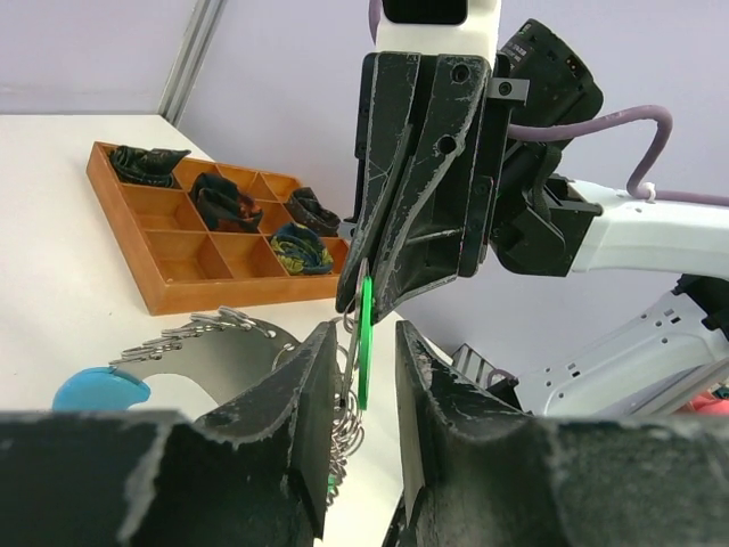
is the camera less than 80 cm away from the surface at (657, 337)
yep
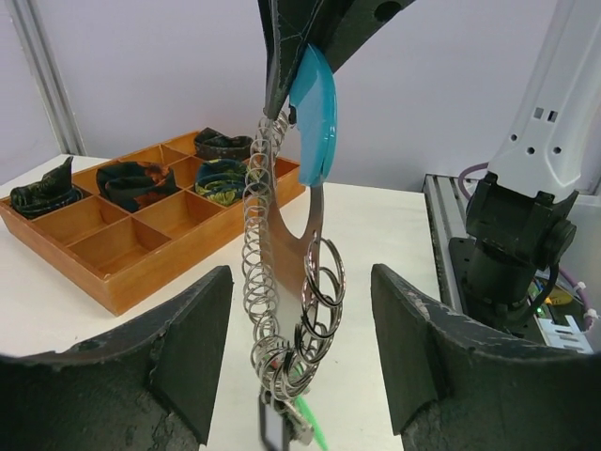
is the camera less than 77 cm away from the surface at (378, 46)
yep
